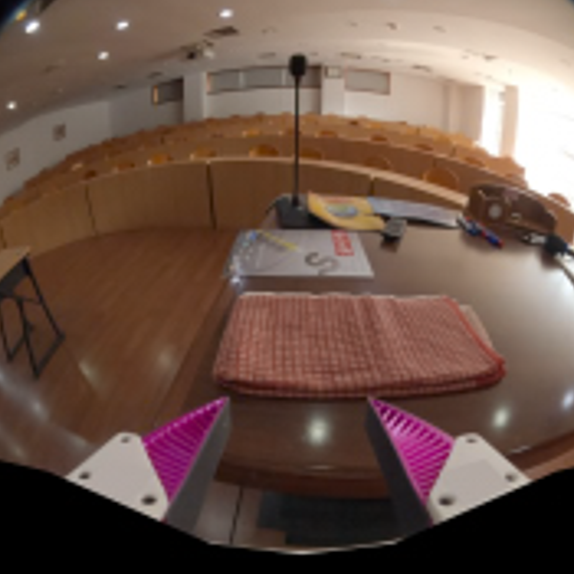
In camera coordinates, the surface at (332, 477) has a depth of 22cm.
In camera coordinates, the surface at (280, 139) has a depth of 352cm.
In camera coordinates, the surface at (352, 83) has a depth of 576cm.
